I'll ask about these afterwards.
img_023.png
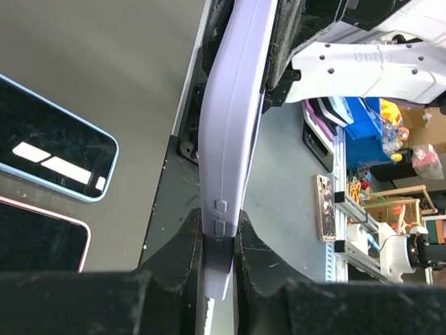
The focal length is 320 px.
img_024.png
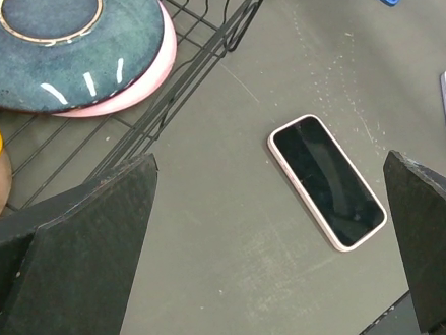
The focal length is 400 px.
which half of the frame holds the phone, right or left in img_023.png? left
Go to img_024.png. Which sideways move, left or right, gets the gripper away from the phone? left
